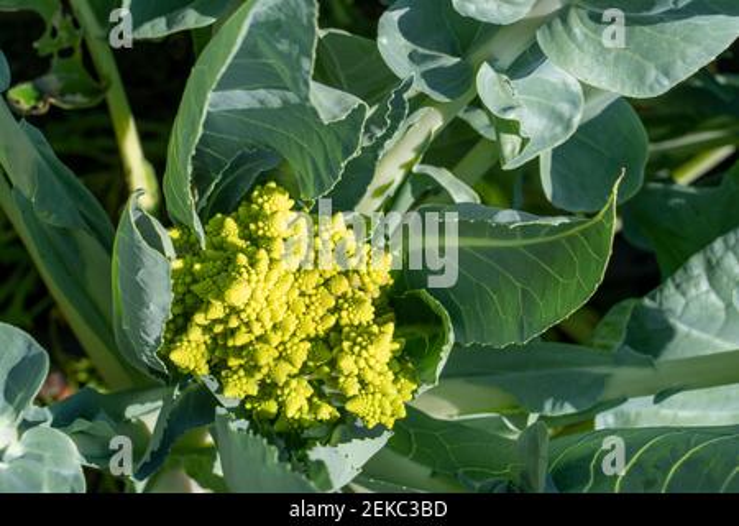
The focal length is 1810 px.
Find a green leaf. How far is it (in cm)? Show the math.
Location: (514, 270)
Endpoints: (409, 286), (610, 252)
Size in pixels = sqrt((610 - 409)^2 + (286 - 252)^2) = 204 px
Physical size ≈ 10.6 cm
Distance = focal length * physical size / size in pixels = 1810 * 10.6 / 204 = 94.0 cm
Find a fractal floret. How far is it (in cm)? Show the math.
Location: (288, 318)
Endpoints: (173, 232), (403, 410)
Size in pixels = sqrt((403 - 173)^2 + (410 - 232)^2) = 291 px
Physical size ≈ 15.3 cm
Distance = focal length * physical size / size in pixels = 1810 * 15.3 / 291 = 95.2 cm
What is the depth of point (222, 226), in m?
0.96
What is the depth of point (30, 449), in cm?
93.2
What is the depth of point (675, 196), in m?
1.21
